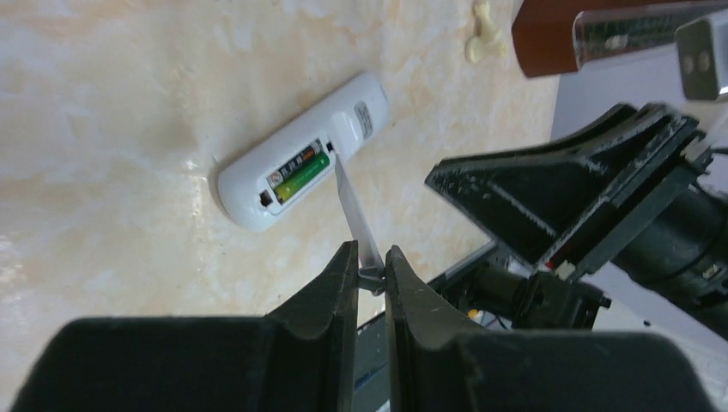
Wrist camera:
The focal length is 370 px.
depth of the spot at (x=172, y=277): 21 cm
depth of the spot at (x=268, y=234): 25 cm
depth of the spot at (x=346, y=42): 26 cm
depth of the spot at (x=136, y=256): 19 cm
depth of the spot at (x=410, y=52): 31 cm
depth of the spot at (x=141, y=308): 20 cm
